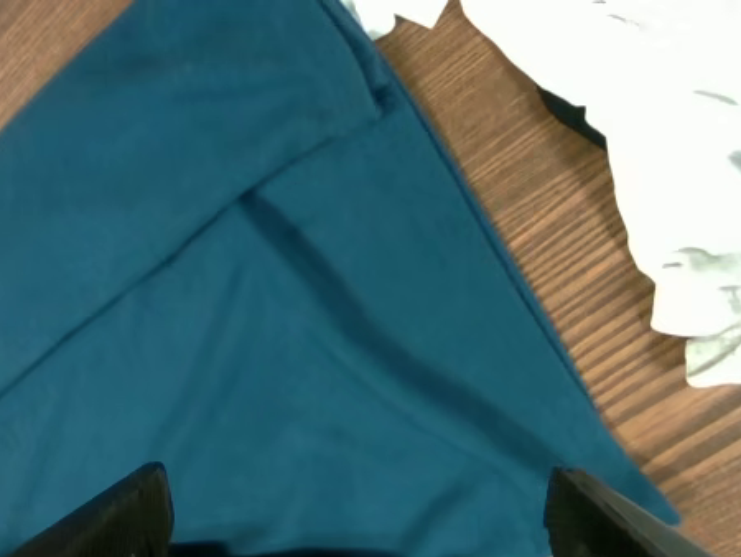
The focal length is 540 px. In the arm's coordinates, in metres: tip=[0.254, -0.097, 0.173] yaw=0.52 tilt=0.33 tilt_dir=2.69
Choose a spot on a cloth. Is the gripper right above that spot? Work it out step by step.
Cloth: at (201, 289)
Going straight down, the gripper lands at: (439, 308)
Gap right in the image ≈ -0.133 m
Gap up in the image ≈ 0.005 m
Image right, in the arm's axes = (cos(yaw), sin(yaw)) = (cos(0.52), sin(0.52)) = (0.868, 0.497)
Image up, in the arm's axes = (-sin(yaw), cos(yaw)) = (-0.497, 0.868)
Move = gap right · image right + gap up · image up = -0.133 · (0.868, 0.497) + 0.005 · (-0.497, 0.868) = (-0.118, -0.062) m
New position = tip + move = (0.254, -0.097) + (-0.118, -0.062) = (0.136, -0.159) m
Distance to move = √((-0.118)² + (-0.062)²) = 0.133 m
Lined up (within 0.02 m)? 0.133 ≥ 0.02, so no
